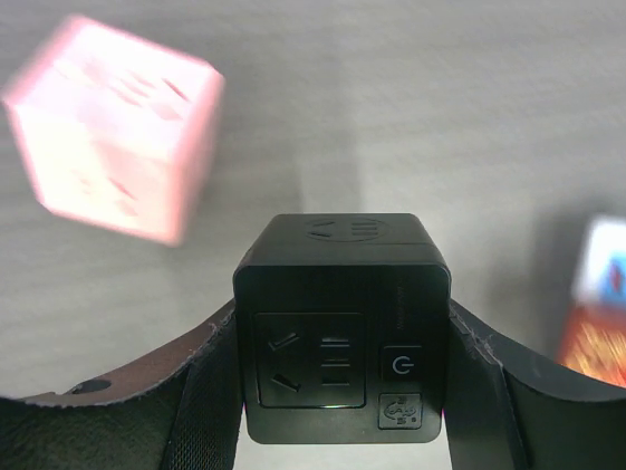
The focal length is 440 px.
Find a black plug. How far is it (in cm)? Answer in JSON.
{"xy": [340, 326], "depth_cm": 12.0}
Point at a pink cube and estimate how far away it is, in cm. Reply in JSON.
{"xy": [112, 142], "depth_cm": 15.5}
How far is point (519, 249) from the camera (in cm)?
28.9
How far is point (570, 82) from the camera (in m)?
0.28
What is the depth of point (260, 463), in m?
0.27
